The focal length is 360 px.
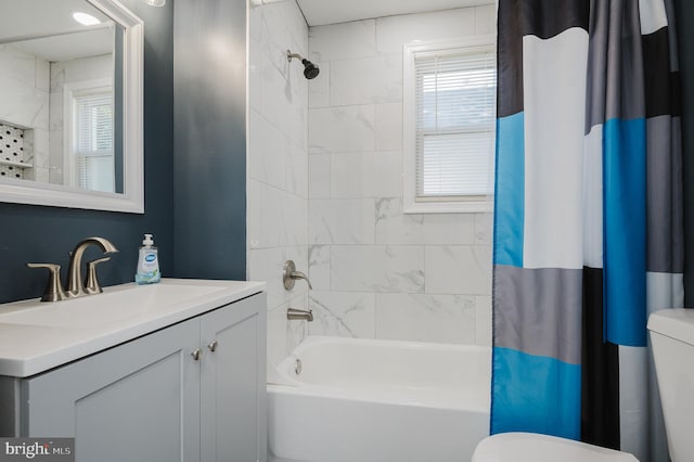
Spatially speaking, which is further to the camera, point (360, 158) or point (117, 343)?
point (360, 158)

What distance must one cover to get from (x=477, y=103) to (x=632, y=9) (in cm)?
105

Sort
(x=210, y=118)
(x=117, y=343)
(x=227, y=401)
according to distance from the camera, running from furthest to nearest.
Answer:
1. (x=210, y=118)
2. (x=227, y=401)
3. (x=117, y=343)

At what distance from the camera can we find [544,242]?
1.26 m

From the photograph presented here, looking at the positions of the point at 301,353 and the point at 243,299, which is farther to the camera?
the point at 301,353

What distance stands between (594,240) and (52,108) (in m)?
1.83

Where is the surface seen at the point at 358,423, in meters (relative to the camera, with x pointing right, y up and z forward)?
(0.04, -0.76, 1.41)

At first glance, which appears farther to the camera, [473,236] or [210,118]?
[473,236]

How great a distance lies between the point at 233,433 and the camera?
44.6 inches

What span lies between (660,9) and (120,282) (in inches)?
83.1

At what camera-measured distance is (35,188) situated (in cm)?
103

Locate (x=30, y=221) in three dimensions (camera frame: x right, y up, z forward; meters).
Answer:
(-0.92, 0.03, 1.04)

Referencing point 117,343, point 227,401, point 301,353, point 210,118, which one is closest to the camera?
point 117,343

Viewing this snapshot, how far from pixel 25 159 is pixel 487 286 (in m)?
2.18

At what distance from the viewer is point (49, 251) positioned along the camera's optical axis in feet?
3.59

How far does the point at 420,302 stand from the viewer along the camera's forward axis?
2291 millimetres

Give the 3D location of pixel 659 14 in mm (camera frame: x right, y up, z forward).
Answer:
(1035, 716, 1187)

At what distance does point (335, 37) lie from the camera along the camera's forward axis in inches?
94.0

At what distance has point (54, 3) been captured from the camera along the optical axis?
1.14 m

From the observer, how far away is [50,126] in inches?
43.9

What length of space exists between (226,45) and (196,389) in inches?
53.7

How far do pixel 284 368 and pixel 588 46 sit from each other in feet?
6.17

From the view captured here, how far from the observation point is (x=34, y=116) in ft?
3.51
